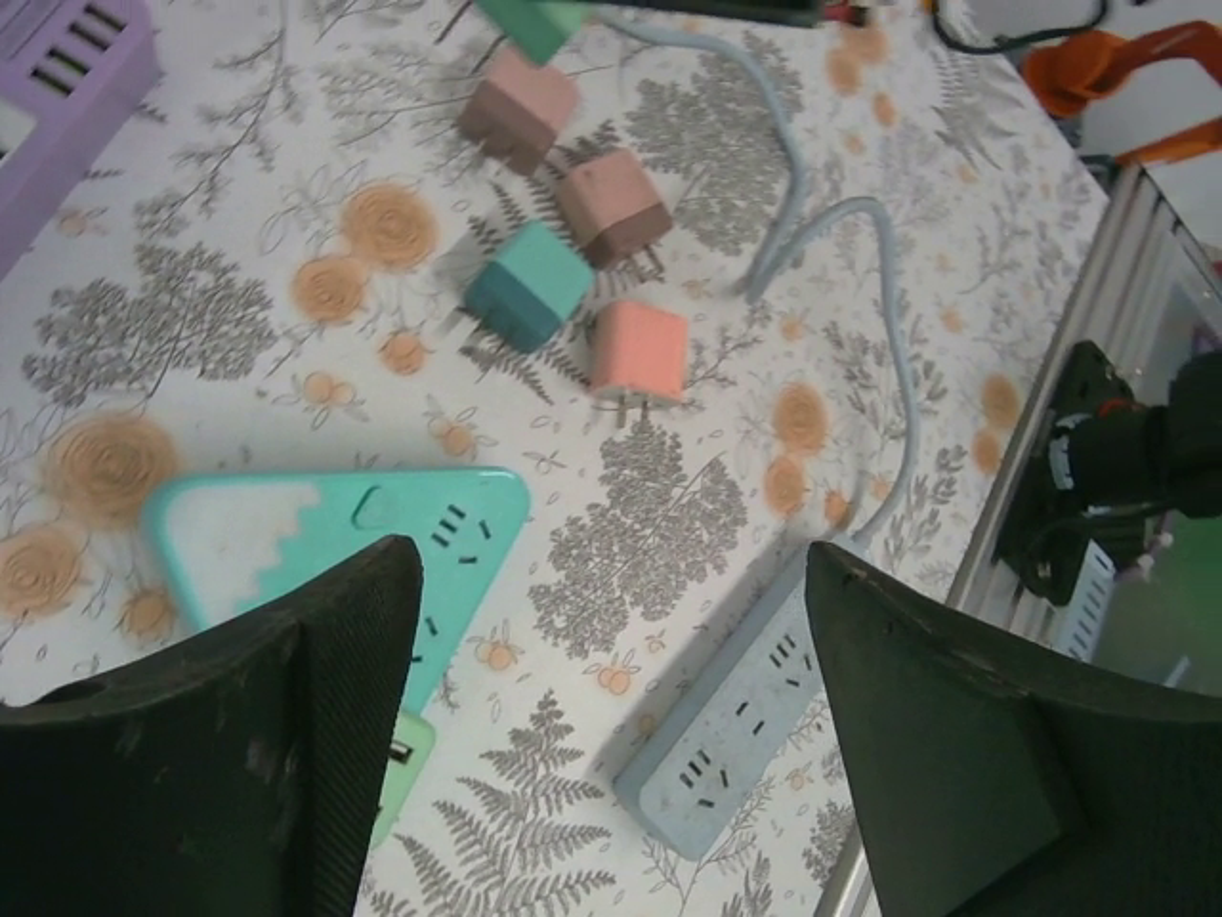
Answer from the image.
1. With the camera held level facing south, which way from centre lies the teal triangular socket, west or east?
east
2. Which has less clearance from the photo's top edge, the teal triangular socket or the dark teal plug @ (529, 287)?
the dark teal plug
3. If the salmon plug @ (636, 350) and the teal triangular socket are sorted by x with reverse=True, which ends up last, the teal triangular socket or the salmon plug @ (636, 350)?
the teal triangular socket
